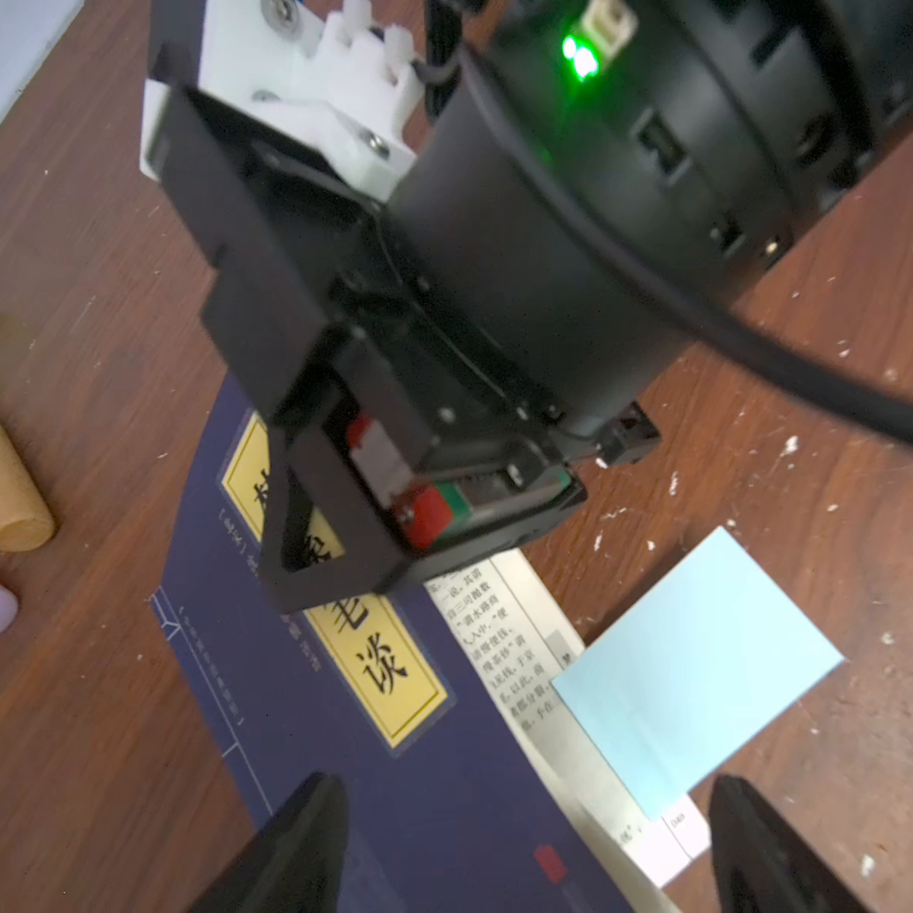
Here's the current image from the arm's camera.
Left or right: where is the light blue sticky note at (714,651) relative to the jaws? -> Right
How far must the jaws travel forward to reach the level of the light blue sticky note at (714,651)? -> 2.8 in
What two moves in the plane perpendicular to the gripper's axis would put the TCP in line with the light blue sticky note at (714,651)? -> Right: 2.5 in, down: 1.5 in
